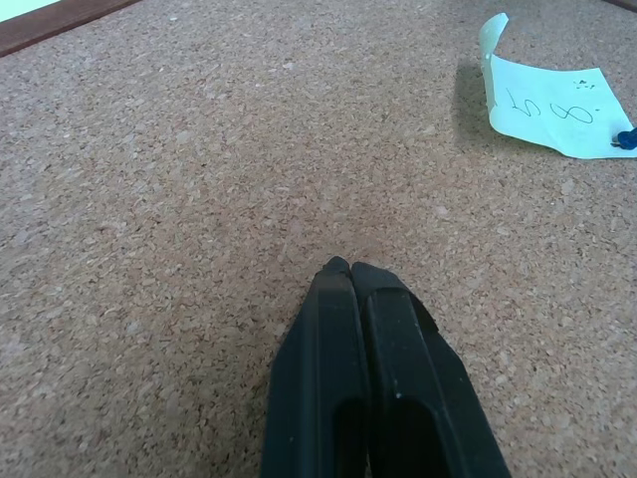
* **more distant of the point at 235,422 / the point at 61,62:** the point at 61,62
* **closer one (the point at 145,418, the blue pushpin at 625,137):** the point at 145,418
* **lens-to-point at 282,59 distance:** 156 millimeters
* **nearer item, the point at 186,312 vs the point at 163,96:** the point at 186,312
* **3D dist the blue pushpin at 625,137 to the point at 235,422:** 158 millimeters
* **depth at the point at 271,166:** 125 millimeters
